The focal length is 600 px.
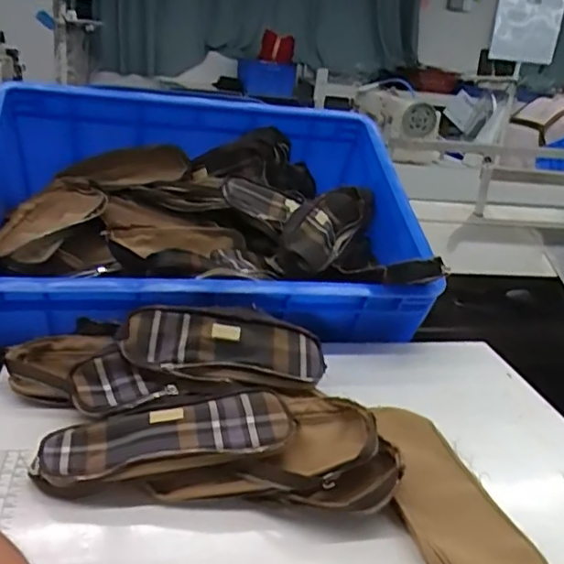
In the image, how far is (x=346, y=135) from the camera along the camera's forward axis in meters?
0.881

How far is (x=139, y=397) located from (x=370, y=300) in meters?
0.279

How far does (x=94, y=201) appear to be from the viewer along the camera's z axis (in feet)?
2.527

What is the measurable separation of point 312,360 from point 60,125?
0.504 meters

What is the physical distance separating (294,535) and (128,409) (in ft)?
0.528

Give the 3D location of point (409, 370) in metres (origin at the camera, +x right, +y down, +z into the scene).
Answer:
(0.138, 0.095, 0.643)

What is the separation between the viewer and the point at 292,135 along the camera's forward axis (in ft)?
2.768

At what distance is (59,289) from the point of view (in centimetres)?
57.6

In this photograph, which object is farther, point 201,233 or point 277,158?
point 277,158

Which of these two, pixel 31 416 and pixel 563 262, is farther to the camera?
pixel 563 262

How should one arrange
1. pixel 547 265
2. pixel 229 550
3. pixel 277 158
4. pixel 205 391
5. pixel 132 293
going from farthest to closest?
pixel 547 265 → pixel 277 158 → pixel 132 293 → pixel 205 391 → pixel 229 550

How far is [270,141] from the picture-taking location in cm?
84.7

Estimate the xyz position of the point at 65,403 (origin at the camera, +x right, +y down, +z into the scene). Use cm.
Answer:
(-18.5, 10.4, 51.0)

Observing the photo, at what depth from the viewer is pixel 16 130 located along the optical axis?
809 millimetres

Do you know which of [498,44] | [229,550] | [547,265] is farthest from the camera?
[498,44]

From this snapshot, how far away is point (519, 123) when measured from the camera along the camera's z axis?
2.407 metres

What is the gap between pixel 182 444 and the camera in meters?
0.436

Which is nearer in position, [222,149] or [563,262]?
[222,149]

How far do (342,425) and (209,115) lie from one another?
501 mm

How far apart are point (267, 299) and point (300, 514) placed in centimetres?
25.6

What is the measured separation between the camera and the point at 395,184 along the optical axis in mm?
791

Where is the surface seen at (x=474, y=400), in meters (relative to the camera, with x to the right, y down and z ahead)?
(0.193, 0.119, 0.598)

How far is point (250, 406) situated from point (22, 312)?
0.862ft
